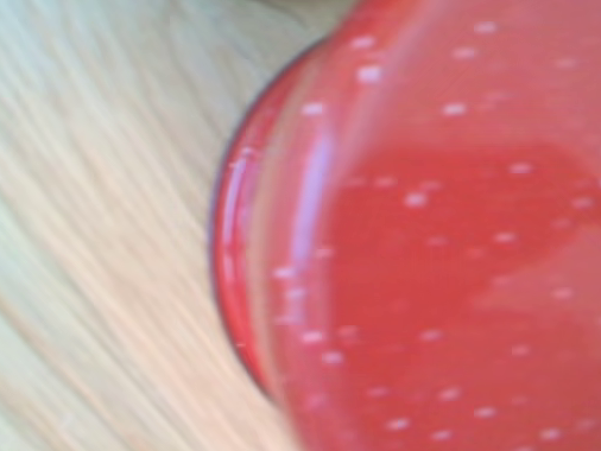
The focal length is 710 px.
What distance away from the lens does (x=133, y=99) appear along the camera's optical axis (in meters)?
0.13

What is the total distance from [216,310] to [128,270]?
1.8cm

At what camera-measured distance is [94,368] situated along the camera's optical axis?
0.13 m

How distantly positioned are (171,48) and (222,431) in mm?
73

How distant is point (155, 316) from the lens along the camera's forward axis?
5.33 inches

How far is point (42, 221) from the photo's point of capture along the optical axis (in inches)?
5.20

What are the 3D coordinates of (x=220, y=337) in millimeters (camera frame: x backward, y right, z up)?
(-137, -15, -22)

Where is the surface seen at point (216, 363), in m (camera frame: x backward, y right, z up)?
(-0.137, -0.016, -0.027)

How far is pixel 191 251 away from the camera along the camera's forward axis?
0.446 ft

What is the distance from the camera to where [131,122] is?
0.13 metres

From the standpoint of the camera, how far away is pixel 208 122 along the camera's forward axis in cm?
13.5

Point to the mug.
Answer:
[501, 267]

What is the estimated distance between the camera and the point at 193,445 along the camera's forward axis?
0.450 feet
